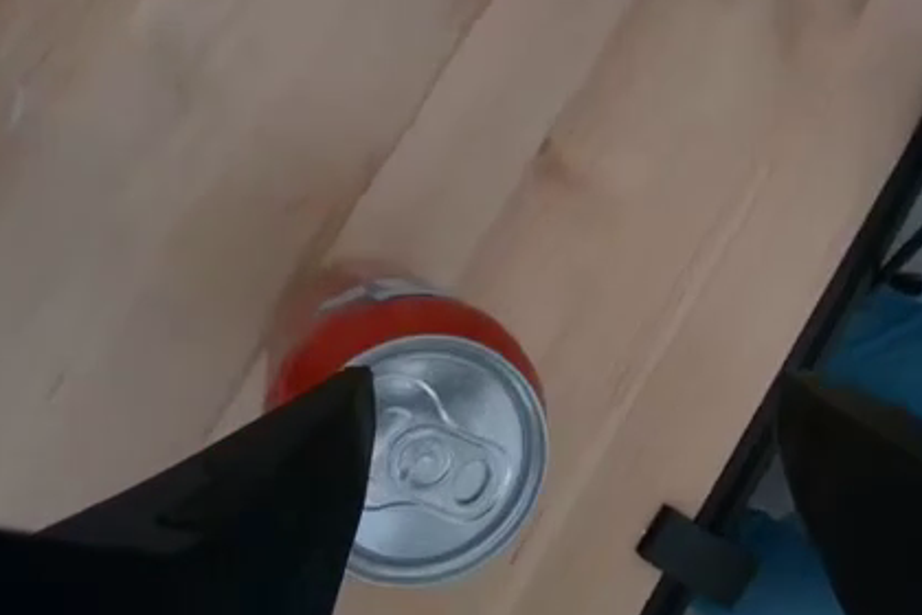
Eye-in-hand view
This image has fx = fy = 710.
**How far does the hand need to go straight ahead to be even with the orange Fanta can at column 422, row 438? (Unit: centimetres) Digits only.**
3.0

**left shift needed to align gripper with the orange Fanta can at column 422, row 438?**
yes

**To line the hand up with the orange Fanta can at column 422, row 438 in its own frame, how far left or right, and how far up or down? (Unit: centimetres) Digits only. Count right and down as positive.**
-3.1, 2.5

